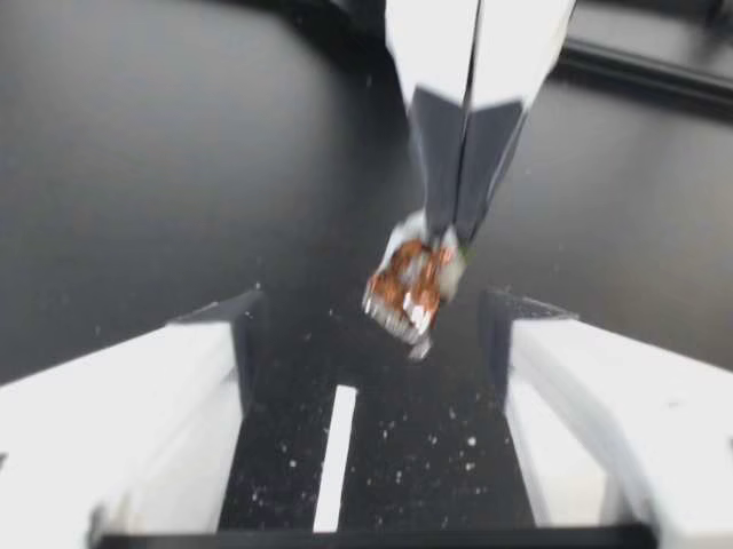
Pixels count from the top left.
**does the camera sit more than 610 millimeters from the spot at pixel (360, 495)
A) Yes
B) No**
B

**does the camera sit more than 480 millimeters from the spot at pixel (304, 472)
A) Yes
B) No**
B

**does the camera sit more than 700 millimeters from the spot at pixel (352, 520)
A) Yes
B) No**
B

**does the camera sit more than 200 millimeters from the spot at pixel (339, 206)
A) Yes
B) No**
A

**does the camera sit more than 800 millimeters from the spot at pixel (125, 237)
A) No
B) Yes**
A

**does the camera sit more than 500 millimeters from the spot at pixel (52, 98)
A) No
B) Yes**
A

